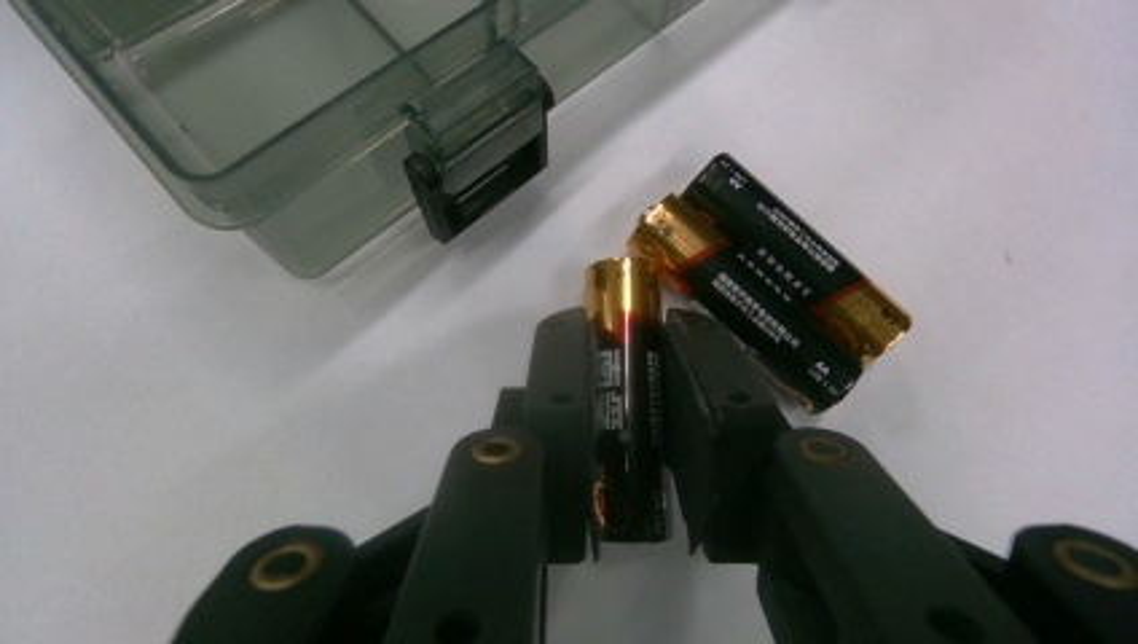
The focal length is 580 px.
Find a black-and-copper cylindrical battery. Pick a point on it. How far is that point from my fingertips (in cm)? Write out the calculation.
Where the fingertips would meet: pixel (619, 361), depth ≈ 11.4 cm
Black-and-copper cylindrical battery: pixel (621, 288), depth ≈ 9.3 cm
Ahead = object depth − fingertip depth = 9.3 − 11.4 = -2.1 cm
Right of the fingertips ≈ -0.1 cm
Down from the fingertips ≈ -1.3 cm
Straight-line distance = √(ahead² + right² + down²) = √((-2.1)² + (-0.1)² + (-1.3)²) = 2.5 cm
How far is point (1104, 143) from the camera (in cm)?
14.7
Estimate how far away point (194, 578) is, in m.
0.098
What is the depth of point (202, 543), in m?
0.099
